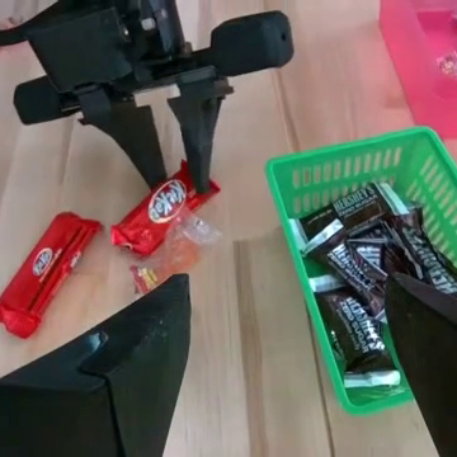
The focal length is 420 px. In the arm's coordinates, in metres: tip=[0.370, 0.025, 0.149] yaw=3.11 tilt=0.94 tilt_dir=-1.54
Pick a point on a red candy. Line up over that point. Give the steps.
Red candy: pixel (140, 232)
Where the gripper would land: (299, 404)
Error right in the image ≈ -0.104 m
Error up in the image ≈ 0.107 m
Image right, in the arm's axes = (cos(yaw), sin(yaw)) = (cos(3.11), sin(3.11)) = (-1.000, 0.032)
Image up, in the arm's axes = (-sin(yaw), cos(yaw)) = (-0.032, -1.000)
Move = error right · image right + error up · image up = -0.104 · (-1.000, 0.032) + 0.107 · (-0.032, -1.000) = (0.101, -0.110) m
New position = tip + move = (0.370, 0.025) + (0.101, -0.110) = (0.471, -0.085) m
Length of the move = √(0.101² + (-0.110)²) = 0.149 m
Already lined up (within 0.02 m)? 0.149 ≥ 0.02, so no
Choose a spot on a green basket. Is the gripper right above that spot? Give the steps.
Green basket: pixel (403, 159)
Where the gripper would land: (299, 404)
Error right in the image ≈ 0.075 m
Error up in the image ≈ 0.145 m
Image right, in the arm's axes = (cos(yaw), sin(yaw)) = (cos(3.11), sin(3.11)) = (-1.000, 0.032)
Image up, in the arm's axes = (-sin(yaw), cos(yaw)) = (-0.032, -1.000)
Move = error right · image right + error up · image up = 0.075 · (-1.000, 0.032) + 0.145 · (-0.032, -1.000) = (-0.080, -0.143) m
New position = tip + move = (0.370, 0.025) + (-0.080, -0.143) = (0.290, -0.118) m
Length of the move = √((-0.080)² + (-0.143)²) = 0.164 m
Lined up (within 0.02 m)? 0.164 ≥ 0.02, so no
